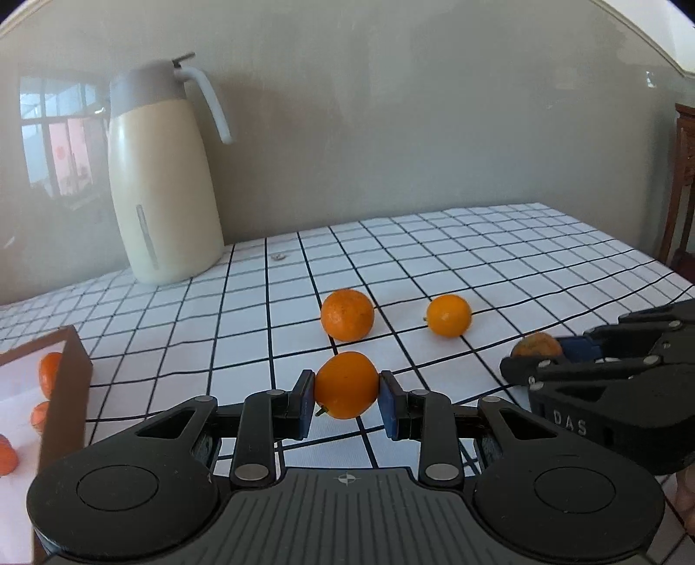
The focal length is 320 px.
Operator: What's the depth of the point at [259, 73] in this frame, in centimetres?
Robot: That's 36.2 centimetres.
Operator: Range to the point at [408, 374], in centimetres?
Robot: About 21.0 centimetres.
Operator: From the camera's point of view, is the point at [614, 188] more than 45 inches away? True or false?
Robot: False.
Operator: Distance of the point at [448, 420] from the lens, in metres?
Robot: I'd say 0.083 metres.
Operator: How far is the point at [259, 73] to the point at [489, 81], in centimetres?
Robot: Somewhere around 37.8 centimetres.
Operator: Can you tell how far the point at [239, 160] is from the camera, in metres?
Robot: About 0.417 metres from the camera.
